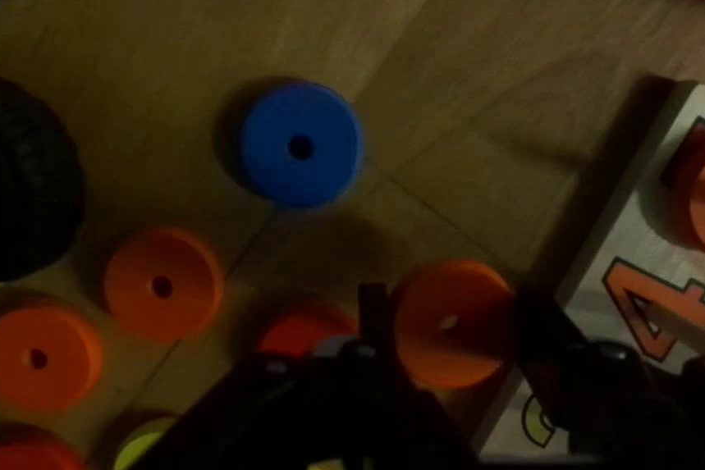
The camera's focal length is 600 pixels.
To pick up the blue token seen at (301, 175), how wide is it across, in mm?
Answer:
roughly 39 mm
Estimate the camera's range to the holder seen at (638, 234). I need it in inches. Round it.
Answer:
roughly 8 in
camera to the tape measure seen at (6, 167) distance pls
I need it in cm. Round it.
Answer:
roughly 16 cm
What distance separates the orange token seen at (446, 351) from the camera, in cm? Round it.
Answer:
roughly 16 cm
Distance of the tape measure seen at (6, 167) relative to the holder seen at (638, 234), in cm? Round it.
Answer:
roughly 19 cm
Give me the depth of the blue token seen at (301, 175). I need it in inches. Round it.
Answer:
roughly 7 in
